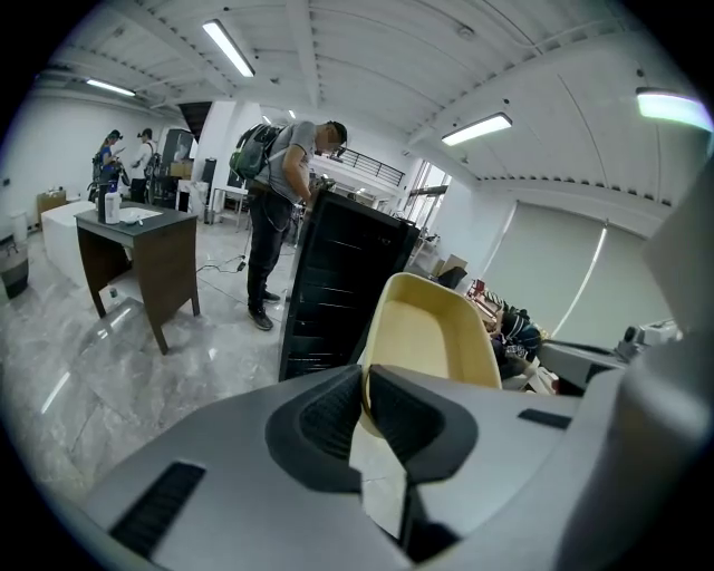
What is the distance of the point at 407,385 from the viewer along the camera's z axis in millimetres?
77

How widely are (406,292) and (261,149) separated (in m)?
1.21

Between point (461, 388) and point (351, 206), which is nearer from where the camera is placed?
point (461, 388)

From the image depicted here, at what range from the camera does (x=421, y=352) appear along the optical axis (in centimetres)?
15.7

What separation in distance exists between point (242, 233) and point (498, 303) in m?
4.62

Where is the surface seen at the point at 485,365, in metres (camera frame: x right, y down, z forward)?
(0.122, 0.078, 0.131)

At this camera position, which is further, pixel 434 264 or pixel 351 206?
pixel 434 264

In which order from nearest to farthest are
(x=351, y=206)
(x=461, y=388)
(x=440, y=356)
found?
1. (x=461, y=388)
2. (x=440, y=356)
3. (x=351, y=206)

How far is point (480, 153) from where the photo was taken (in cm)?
210.5

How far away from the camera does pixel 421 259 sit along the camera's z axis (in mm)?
4253

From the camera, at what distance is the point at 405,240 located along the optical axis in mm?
636

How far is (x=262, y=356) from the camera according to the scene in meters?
1.00

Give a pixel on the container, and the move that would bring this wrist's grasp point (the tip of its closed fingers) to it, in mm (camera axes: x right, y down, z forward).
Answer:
(435,335), offset (78, 3, 65)

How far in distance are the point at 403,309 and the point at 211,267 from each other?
2253mm

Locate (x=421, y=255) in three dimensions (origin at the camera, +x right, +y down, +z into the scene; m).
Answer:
(1.609, -0.752, 4.198)

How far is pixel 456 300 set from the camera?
181mm

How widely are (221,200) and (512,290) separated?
5.91 m

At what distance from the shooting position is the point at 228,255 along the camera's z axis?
192.4 cm
